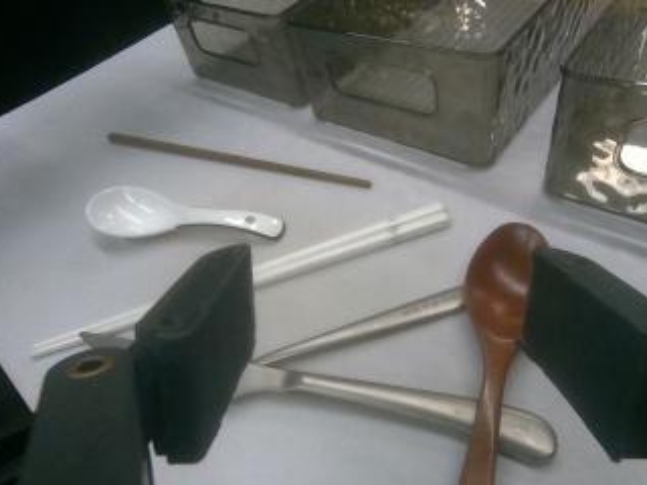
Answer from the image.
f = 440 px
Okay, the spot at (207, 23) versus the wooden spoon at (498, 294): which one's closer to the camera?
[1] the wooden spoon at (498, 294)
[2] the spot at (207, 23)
1
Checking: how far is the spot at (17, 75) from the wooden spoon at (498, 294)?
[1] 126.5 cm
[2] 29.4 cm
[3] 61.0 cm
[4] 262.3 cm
3
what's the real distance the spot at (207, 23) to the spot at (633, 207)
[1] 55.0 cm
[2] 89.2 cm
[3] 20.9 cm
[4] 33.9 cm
4
